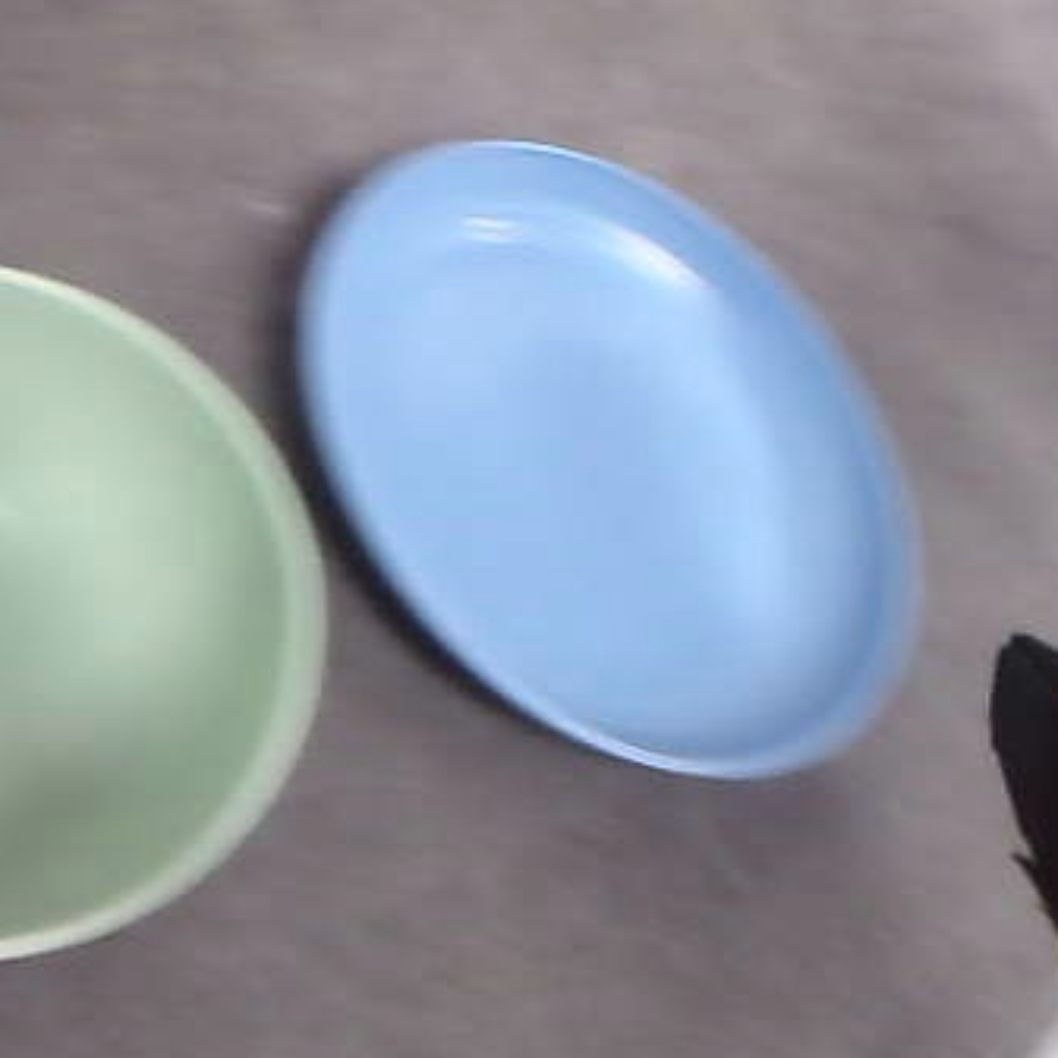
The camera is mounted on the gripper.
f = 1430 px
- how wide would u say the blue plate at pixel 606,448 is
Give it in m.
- approx. 0.204 meters
